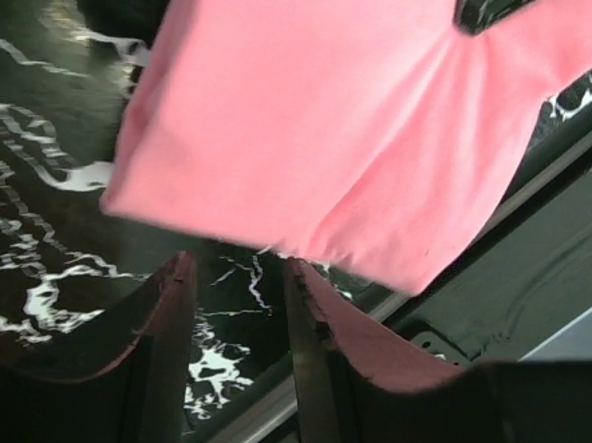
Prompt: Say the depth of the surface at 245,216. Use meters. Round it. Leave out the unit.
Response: 0.22

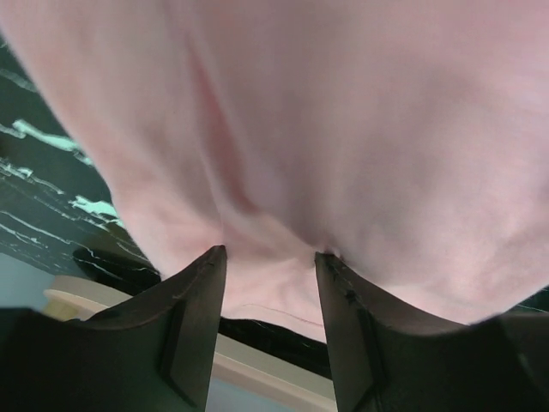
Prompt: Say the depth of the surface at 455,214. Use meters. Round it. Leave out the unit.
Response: 0.12

